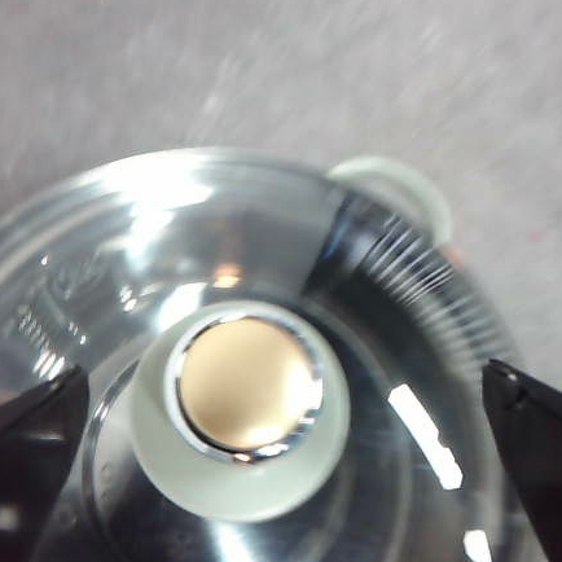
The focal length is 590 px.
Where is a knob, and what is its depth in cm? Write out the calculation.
Position in the image: (247, 405)
Opposite edges: (160, 491), (319, 332)
Apparent span = √((319 − 160)² + (491 − 332)²) = 225 px
Actual span ≈ 6.8 cm
Depth = focal length × actual span / apparent span = 590 × 6.8 / 225 = 17.8 cm
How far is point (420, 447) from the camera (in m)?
0.287
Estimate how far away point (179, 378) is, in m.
0.172
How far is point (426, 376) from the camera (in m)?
0.282
